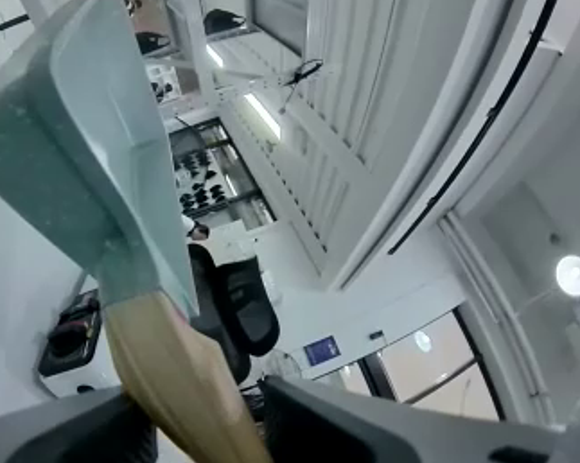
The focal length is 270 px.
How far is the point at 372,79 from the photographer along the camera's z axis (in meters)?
2.087

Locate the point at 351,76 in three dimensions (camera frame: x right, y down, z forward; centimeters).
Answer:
(57.7, -132.9, 227.1)

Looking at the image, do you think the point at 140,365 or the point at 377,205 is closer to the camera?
the point at 140,365

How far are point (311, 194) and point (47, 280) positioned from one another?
12.341 ft

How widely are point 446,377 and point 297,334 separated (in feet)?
7.997

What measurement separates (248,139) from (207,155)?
2.879ft

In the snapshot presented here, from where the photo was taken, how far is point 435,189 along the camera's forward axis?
215.3 centimetres

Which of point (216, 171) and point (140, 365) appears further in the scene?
point (216, 171)

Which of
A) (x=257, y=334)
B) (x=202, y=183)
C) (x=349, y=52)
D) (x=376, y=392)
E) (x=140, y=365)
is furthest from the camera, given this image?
(x=202, y=183)

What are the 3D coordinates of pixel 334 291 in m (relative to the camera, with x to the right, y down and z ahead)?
(0.650, 0.838, 3.880)

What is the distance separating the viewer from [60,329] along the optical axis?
8.31 inches

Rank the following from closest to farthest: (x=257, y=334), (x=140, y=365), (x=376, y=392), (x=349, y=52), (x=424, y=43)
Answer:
(x=140, y=365) → (x=257, y=334) → (x=424, y=43) → (x=349, y=52) → (x=376, y=392)

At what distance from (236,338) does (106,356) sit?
2.081ft

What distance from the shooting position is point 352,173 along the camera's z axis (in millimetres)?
2595

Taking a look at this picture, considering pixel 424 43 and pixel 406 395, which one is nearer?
pixel 424 43

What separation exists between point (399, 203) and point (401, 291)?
2127 mm

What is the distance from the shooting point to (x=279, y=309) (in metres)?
3.621

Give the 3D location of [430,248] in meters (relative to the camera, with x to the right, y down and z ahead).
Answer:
(2.292, 0.250, 4.451)

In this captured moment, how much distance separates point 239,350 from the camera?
0.819 m

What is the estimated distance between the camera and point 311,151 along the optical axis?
135.71 inches

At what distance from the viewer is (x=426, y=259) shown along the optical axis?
4.346 m

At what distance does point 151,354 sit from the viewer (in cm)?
6.3

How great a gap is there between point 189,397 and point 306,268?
397.5 centimetres
